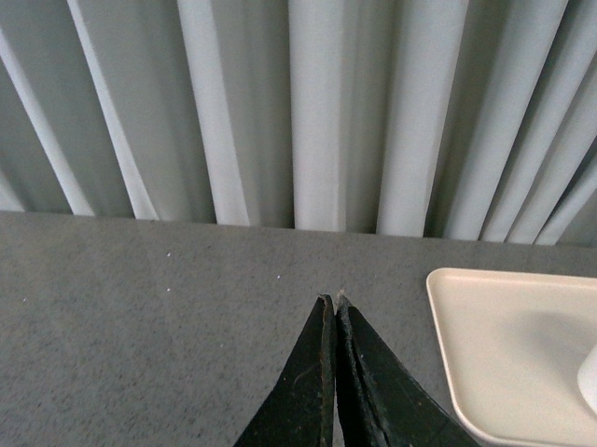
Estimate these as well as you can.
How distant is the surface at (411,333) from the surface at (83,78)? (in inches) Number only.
21.7

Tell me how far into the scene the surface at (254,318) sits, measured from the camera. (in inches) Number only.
17.5

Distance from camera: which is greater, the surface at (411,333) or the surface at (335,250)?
surface at (335,250)

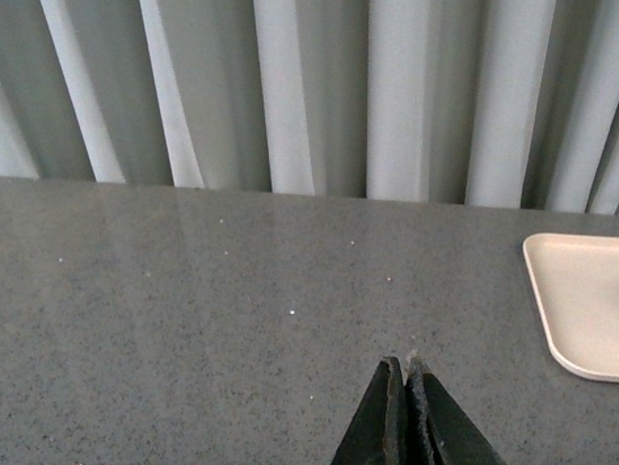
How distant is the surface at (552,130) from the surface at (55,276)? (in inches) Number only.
23.8

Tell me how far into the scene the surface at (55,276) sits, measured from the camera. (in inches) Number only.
22.5

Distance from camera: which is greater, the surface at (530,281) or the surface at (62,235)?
surface at (62,235)

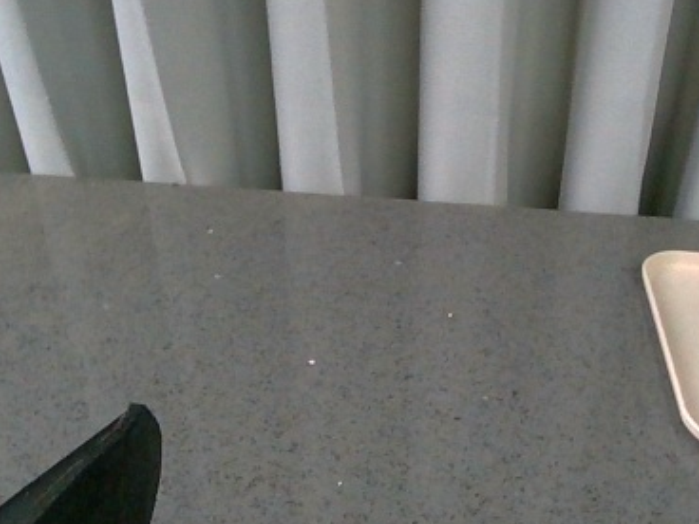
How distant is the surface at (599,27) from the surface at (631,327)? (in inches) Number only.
9.8

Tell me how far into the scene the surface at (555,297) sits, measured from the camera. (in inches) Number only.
22.3

